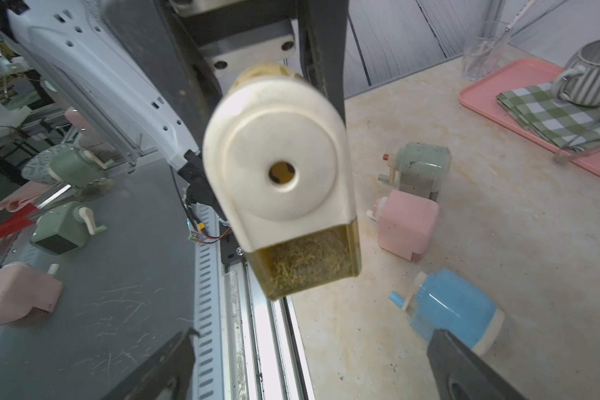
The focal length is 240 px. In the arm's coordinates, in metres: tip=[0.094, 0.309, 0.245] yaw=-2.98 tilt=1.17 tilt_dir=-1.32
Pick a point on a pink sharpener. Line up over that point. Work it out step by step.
Pink sharpener: at (404, 213)
Spot straight below the gripper: (354, 388)
Offset right in the picture ≈ 0.081 m
Offset up in the picture ≈ 0.158 m
Picture right, in the arm's axes = (cos(yaw), sin(yaw)) = (cos(-2.98), sin(-2.98)) = (-0.987, -0.161)
Picture up, in the arm's axes = (-sin(yaw), cos(yaw)) = (0.161, -0.987)
Move = offset right × picture right + offset up × picture up = 0.081 × (-0.987, -0.161) + 0.158 × (0.161, -0.987) = (-0.055, -0.169) m
Goal = tip + move = (0.094, 0.309) + (-0.055, -0.169) = (0.039, 0.140) m
Distance to move = √((-0.055)² + (-0.169)²) = 0.178 m
Lined up before the move (within 0.02 m)? 0.178 ≥ 0.02, so no
